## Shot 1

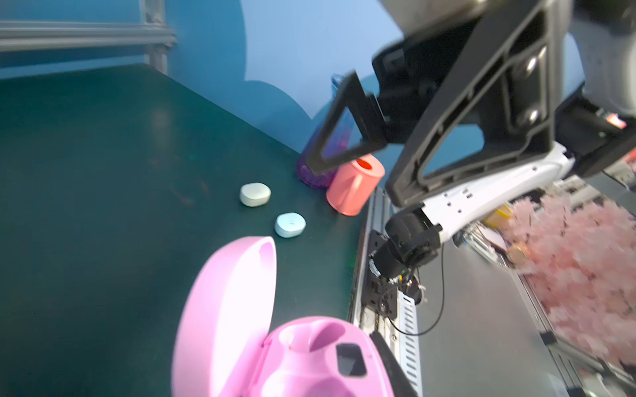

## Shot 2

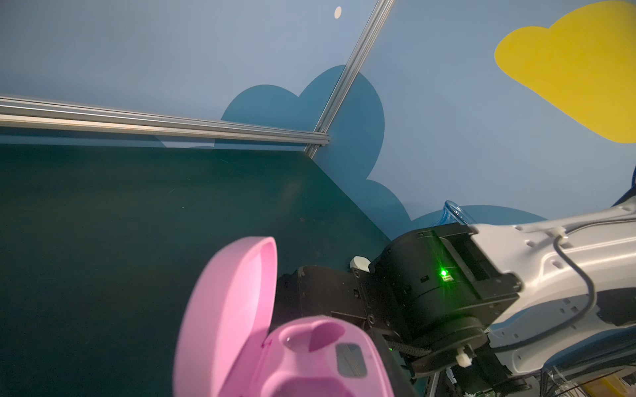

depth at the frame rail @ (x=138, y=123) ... 413mm
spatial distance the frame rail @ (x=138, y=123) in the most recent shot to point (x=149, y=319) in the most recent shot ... 332mm
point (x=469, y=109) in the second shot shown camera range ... 605mm
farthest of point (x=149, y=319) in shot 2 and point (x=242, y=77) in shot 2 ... point (x=242, y=77) in shot 2
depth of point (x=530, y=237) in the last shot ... 192mm
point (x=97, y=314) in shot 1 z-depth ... 249mm
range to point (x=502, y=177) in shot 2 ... 598mm
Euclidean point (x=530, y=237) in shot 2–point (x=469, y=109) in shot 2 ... 562mm
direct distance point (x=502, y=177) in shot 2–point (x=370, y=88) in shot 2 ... 458mm
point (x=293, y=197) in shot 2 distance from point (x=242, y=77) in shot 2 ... 306mm
